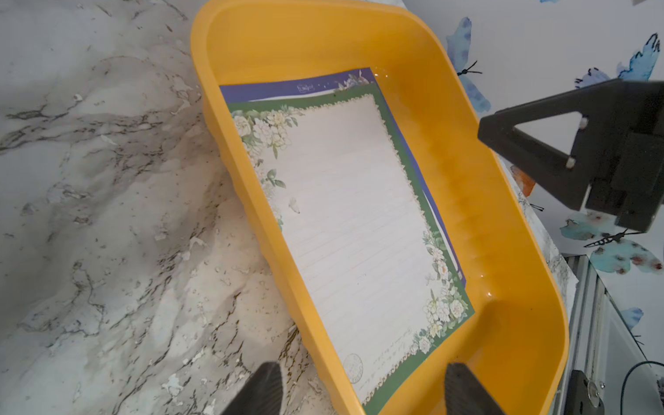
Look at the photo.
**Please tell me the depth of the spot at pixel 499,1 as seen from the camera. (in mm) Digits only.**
400

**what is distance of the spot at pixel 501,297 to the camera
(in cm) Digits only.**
31.3

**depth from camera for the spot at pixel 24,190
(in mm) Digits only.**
173

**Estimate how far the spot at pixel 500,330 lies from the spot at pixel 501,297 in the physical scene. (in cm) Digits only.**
3.4

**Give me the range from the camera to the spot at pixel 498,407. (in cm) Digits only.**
6.8

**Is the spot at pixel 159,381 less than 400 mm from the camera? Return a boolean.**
true

